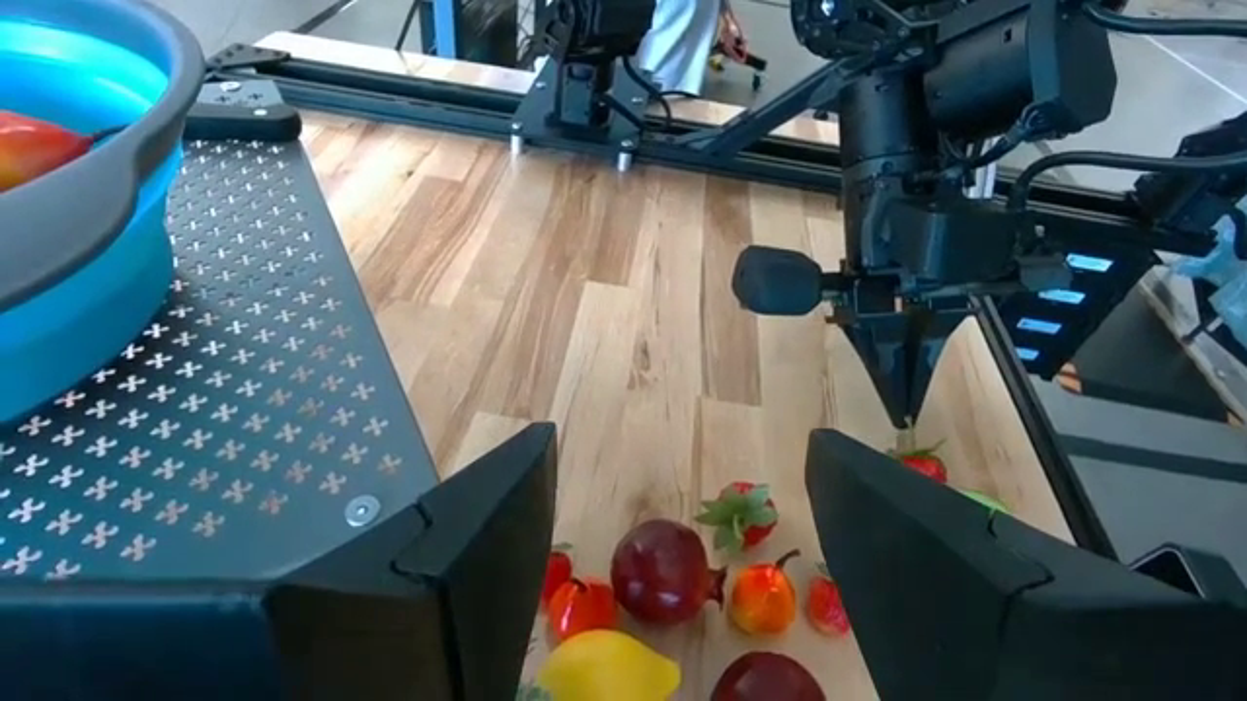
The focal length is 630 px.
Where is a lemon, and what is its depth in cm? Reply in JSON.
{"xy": [604, 668], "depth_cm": 25.7}
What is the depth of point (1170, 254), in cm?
66.7
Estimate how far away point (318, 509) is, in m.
0.181
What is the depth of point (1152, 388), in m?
1.975
